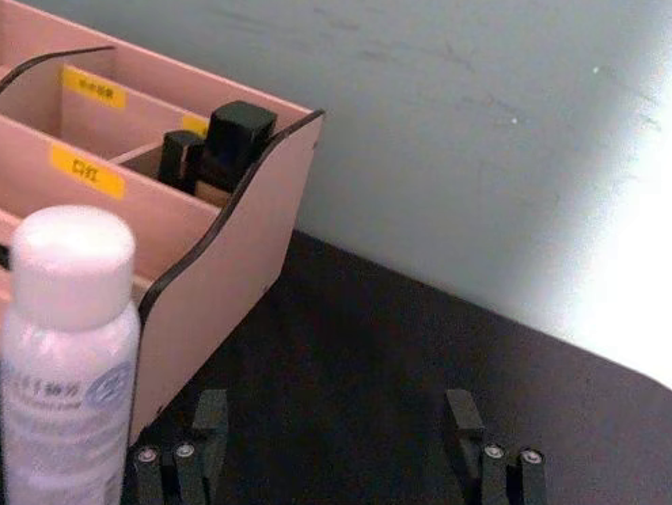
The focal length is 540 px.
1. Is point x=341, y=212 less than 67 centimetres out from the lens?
Yes
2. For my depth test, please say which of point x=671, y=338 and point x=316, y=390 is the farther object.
Probably point x=671, y=338.
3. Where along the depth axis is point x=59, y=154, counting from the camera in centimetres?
About 28.8 centimetres.
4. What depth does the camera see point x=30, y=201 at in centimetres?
Close to 31.0 centimetres.
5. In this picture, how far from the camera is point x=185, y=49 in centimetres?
46.4 centimetres or so.
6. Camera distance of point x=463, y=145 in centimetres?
Depth: 43.1 centimetres.
